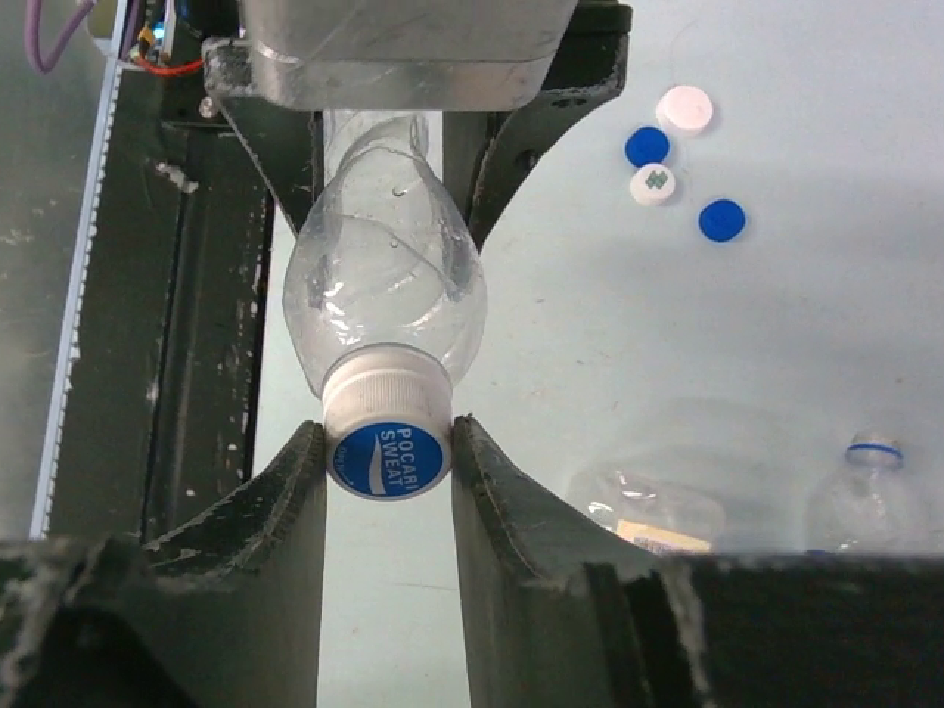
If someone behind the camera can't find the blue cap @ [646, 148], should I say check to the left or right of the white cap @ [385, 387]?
right

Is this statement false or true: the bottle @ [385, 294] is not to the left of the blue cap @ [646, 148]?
false

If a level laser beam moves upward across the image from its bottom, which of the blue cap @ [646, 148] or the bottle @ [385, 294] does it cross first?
the bottle

